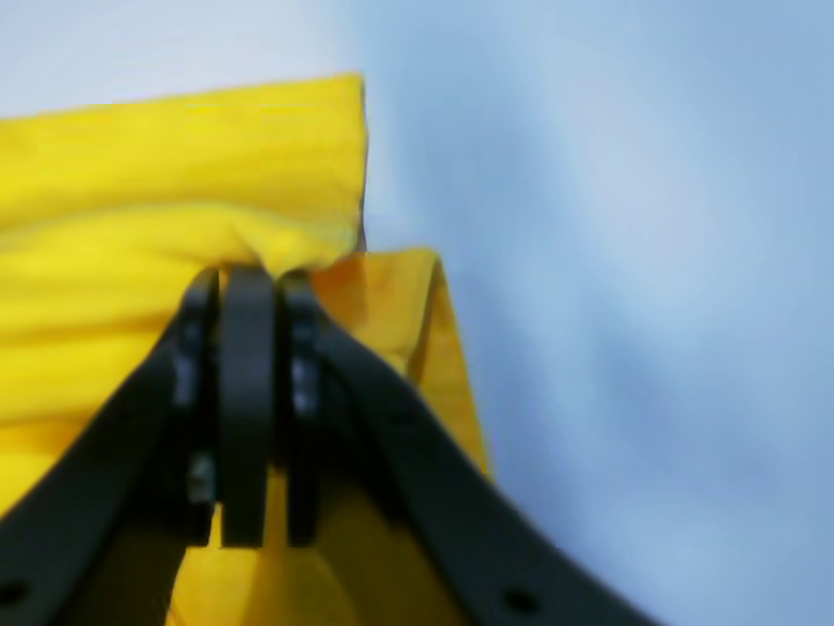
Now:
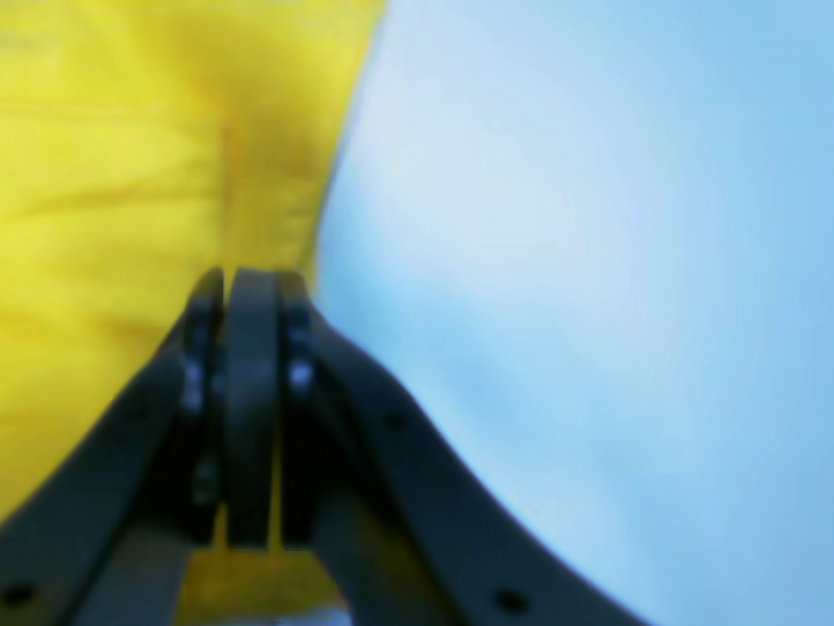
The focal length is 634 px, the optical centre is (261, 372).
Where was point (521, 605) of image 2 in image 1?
on the gripper
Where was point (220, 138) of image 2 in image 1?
hidden
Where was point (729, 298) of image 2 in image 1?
[790, 536]
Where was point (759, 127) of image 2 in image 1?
[828, 338]
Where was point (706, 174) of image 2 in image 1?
[758, 391]
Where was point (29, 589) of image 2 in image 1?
on the gripper
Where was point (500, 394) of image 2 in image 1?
out of view
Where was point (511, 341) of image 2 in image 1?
hidden
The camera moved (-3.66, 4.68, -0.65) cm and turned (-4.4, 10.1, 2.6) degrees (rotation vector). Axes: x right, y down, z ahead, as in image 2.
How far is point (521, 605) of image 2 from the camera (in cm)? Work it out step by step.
In image 1: it moves with the camera, so can't triangulate
Estimated depth ≈ 5.8 cm
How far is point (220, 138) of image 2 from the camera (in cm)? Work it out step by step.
In image 1: hidden, so can't triangulate
Estimated depth ≈ 16.3 cm
